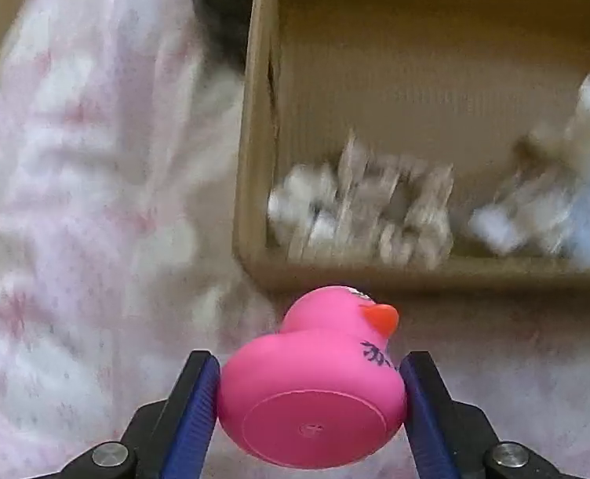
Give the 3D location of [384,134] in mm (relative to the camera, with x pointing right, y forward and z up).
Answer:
(48, 256, 57)

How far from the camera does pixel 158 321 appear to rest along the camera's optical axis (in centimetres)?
20.9

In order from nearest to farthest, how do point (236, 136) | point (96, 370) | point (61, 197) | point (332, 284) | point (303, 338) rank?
point (303, 338) → point (332, 284) → point (96, 370) → point (61, 197) → point (236, 136)

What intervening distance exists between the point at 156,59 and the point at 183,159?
0.291 ft

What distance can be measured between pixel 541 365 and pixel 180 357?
0.544 feet

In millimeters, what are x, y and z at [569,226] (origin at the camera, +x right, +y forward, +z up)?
(136, 212, 6)

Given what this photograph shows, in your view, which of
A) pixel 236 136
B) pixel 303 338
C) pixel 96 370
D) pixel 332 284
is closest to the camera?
pixel 303 338

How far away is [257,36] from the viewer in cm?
15.5

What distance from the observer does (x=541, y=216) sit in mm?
216

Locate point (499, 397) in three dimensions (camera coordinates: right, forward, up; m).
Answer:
(0.092, 0.196, -0.071)

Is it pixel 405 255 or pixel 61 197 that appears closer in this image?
pixel 405 255

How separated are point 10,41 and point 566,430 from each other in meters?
0.471

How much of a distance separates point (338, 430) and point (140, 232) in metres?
0.163

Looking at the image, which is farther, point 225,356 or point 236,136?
point 236,136

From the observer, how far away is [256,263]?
0.479 ft

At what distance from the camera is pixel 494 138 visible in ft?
0.840

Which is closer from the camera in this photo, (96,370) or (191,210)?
(96,370)

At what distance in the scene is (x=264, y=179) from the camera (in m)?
0.191

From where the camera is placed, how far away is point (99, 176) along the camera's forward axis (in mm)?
257

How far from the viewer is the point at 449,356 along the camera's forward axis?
206mm

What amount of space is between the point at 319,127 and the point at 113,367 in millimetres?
162

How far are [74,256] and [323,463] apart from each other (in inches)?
6.52

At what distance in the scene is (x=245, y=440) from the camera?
0.361ft
